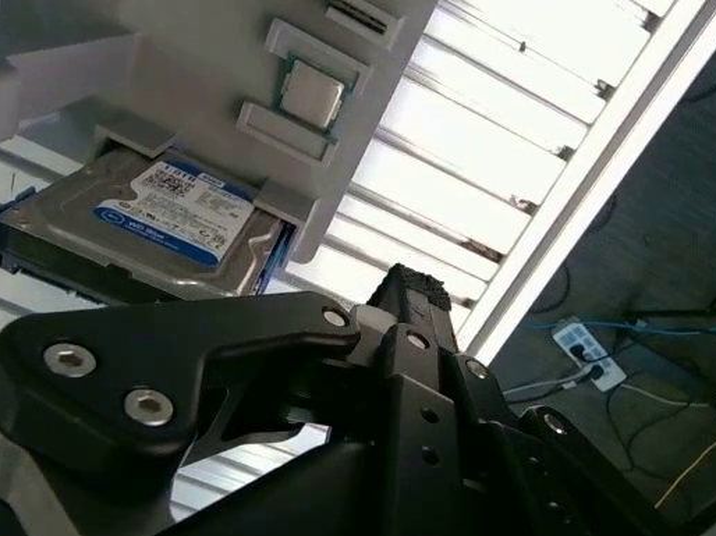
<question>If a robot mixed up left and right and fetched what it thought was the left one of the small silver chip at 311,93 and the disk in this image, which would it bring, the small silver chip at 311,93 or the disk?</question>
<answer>The small silver chip</answer>
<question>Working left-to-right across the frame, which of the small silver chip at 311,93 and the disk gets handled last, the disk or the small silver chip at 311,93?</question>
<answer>The small silver chip</answer>
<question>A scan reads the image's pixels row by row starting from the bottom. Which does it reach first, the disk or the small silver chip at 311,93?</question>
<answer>The disk</answer>
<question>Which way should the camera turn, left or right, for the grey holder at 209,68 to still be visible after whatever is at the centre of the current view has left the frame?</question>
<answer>Left</answer>
